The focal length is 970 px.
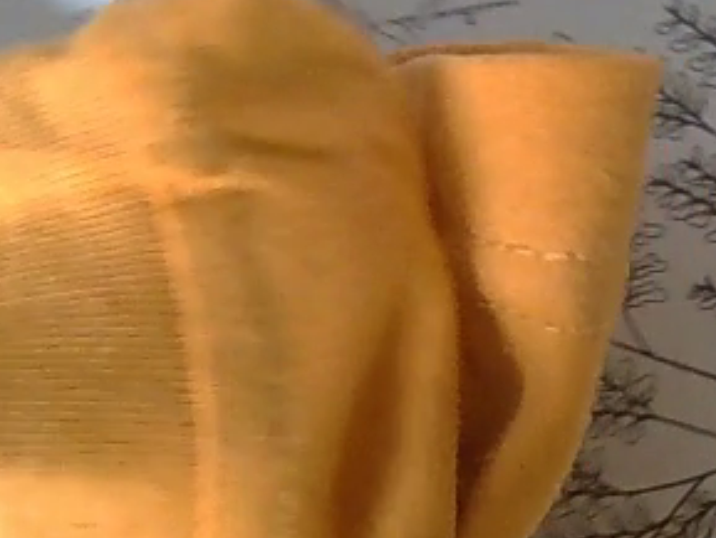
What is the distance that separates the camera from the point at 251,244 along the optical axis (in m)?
0.095

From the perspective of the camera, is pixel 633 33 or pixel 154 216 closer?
pixel 154 216

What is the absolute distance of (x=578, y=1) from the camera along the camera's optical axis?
13.9cm

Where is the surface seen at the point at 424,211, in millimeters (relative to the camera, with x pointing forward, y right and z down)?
(100, 7, -6)

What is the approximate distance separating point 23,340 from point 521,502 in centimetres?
5.2

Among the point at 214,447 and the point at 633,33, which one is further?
the point at 633,33

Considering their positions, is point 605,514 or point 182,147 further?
point 605,514

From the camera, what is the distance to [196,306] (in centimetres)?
9.6

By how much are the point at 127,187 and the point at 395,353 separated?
3.1cm

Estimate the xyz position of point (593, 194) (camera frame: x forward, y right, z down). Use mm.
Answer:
(93, 23, -7)

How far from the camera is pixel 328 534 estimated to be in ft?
0.311

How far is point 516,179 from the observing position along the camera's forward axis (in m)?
0.095

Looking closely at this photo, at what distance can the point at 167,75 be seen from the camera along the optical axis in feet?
0.312

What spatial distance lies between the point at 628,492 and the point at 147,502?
69 millimetres

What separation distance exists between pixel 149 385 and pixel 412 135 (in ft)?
0.120

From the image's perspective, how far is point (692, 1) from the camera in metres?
0.128

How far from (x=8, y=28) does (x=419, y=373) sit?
169mm

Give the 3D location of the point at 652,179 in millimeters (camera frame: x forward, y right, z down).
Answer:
(132, 41, -12)

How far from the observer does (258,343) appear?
0.095 metres

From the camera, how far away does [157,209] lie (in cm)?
9.6
